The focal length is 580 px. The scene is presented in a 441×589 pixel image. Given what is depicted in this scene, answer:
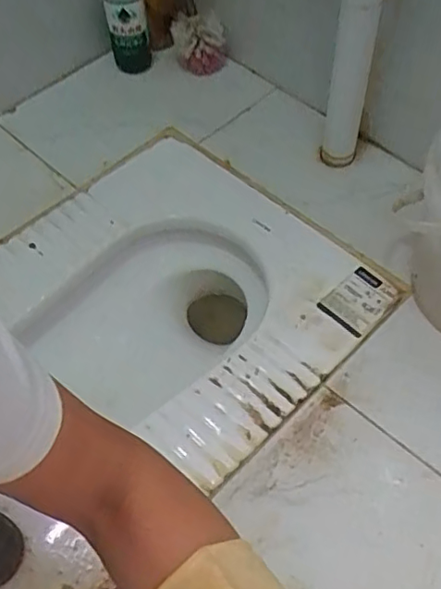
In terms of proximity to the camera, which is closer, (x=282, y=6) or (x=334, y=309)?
(x=334, y=309)

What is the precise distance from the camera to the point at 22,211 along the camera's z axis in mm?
909

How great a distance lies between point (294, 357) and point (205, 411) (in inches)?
5.19

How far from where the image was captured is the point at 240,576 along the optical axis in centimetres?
32.2

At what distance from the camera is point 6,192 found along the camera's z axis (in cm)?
92.8

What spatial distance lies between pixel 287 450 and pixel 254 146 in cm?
57.1

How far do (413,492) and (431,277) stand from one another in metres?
0.262

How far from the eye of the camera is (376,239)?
3.266ft

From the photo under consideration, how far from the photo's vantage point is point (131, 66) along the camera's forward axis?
1051mm

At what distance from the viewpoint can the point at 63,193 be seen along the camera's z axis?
927 mm

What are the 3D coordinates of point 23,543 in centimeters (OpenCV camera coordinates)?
(-20.0, 25.2, 58.4)

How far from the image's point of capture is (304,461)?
640mm

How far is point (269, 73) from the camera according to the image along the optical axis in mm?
1148

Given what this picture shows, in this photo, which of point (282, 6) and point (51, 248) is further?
point (282, 6)

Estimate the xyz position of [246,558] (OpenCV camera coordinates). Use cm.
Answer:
(1.5, 15.5, 33.3)

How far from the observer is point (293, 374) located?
0.716 m

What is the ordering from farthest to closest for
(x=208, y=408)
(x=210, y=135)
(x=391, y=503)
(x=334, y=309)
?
(x=210, y=135) > (x=334, y=309) > (x=208, y=408) > (x=391, y=503)

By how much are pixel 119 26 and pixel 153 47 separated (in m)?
0.110

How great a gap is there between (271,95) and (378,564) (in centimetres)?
84.4

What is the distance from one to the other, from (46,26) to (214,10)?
0.363 m

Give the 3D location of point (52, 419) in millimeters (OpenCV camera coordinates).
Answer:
(-88, 65, 305)

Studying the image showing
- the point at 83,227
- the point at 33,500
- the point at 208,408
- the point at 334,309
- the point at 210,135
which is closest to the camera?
the point at 33,500

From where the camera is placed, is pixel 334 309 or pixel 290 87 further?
pixel 290 87
